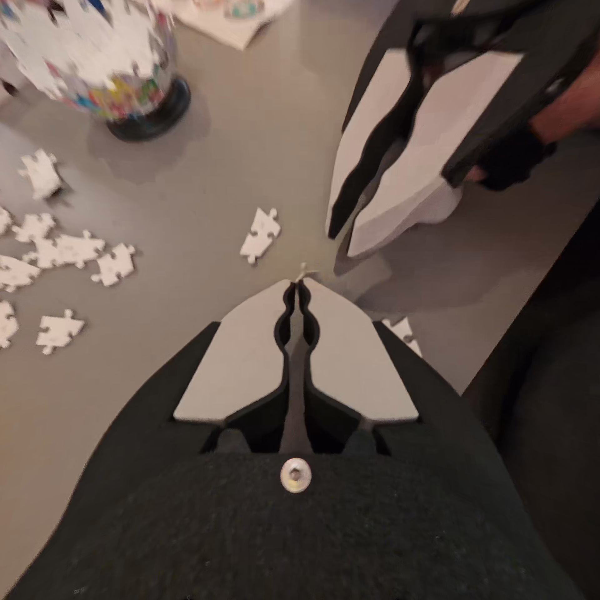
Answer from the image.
[request] What depth does the camera see the spot at 269,299 at in millimeters? Just the number.
[reply] 108
[request] Of the two, the spot at 347,466 and the spot at 136,145, which one is farther back?
[reply] spot at 136,145
[request] Estimate the camera's range to the spot at 357,20. Answer in millimeters. Just the number.
[reply] 246
[request] Hey, which is nearer the camera, the spot at 199,91 or the spot at 54,387?
[reply] spot at 54,387
